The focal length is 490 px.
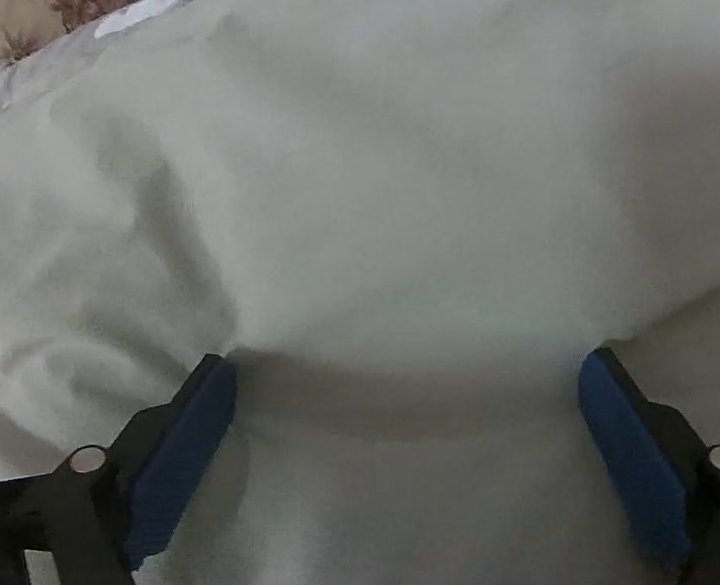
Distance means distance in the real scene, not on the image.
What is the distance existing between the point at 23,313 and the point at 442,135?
0.407ft

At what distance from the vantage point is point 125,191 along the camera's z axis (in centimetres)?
11.7

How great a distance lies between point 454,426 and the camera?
0.108 metres

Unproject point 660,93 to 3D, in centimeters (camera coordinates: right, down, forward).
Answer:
(7.5, -4.8, 9.8)

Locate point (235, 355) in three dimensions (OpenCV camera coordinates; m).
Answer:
(-0.031, 0.016, 0.119)

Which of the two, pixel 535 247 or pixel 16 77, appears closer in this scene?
pixel 535 247

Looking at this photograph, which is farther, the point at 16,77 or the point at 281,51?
the point at 16,77

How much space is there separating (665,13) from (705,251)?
2.61 inches

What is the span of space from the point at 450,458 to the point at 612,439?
36 millimetres

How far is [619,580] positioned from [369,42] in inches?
5.48

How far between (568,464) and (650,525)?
1.16 inches

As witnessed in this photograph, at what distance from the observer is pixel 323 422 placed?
0.113m

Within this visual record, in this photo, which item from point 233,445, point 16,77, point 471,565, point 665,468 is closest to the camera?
point 665,468

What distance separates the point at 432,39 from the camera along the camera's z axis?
10.6 centimetres

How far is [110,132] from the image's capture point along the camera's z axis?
0.121 meters

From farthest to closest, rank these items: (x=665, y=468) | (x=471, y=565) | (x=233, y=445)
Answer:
(x=233, y=445) > (x=471, y=565) > (x=665, y=468)

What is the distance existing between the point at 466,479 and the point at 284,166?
0.274 ft

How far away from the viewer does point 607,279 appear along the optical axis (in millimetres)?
104

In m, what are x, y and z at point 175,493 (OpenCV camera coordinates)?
(-0.036, 0.040, 0.085)

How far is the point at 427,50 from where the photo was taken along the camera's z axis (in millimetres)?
107

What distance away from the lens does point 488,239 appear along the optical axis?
106mm

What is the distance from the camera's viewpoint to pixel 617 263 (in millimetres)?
104

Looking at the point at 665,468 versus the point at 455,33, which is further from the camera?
the point at 455,33
